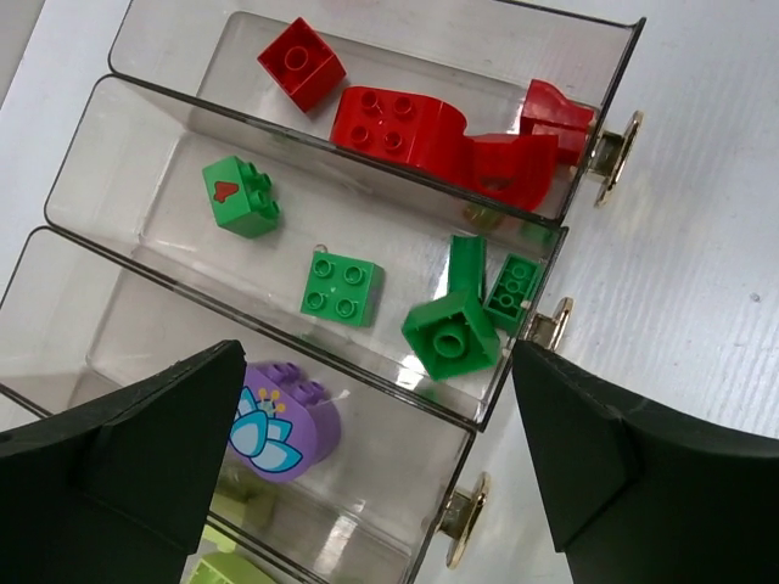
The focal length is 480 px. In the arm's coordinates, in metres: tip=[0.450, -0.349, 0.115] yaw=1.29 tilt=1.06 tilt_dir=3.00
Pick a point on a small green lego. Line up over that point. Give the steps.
Small green lego: pixel (245, 207)
Going straight down, the gripper lands at: (416, 356)
Gap right in the picture ≈ -0.081 m
Gap up in the picture ≈ 0.072 m
Picture right, in the arm's axes = (cos(yaw), sin(yaw)) = (cos(1.29), sin(1.29)) = (0.277, 0.961)
Picture up, in the arm's axes = (-sin(yaw), cos(yaw)) = (-0.961, 0.277)
Move = gap right × picture right + gap up × picture up = -0.081 × (0.277, 0.961) + 0.072 × (-0.961, 0.277) = (-0.092, -0.058) m
Goal = tip + move = (0.450, -0.349) + (-0.092, -0.058) = (0.358, -0.407) m
Distance to move = √((-0.092)² + (-0.058)²) = 0.109 m
Already lined up (within 0.02 m)? 0.109 ≥ 0.02, so no
